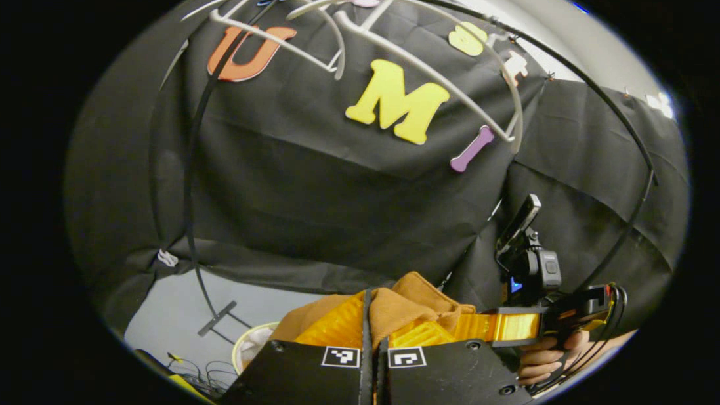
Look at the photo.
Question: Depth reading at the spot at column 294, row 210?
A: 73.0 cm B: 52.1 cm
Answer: A

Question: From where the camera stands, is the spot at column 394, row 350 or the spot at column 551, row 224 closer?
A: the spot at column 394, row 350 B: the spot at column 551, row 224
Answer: A

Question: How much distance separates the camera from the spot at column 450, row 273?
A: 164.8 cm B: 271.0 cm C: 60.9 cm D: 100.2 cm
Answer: D

